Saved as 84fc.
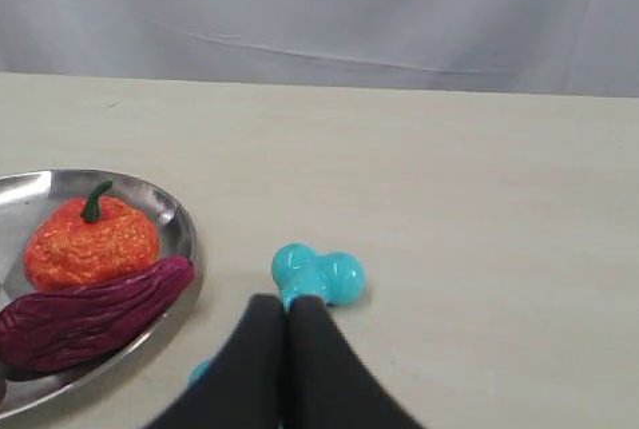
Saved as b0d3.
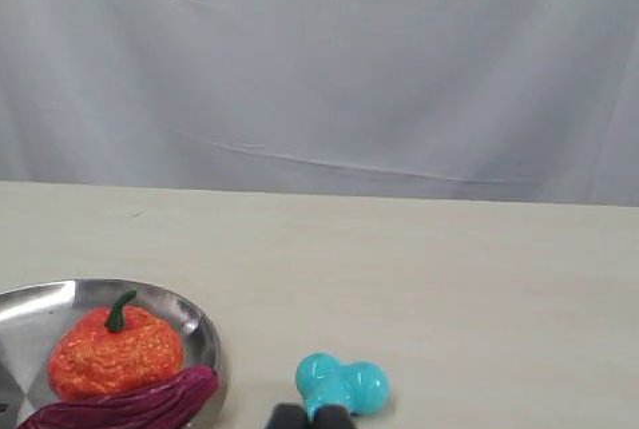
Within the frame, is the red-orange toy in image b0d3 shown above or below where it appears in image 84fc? below
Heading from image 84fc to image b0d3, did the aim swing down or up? up
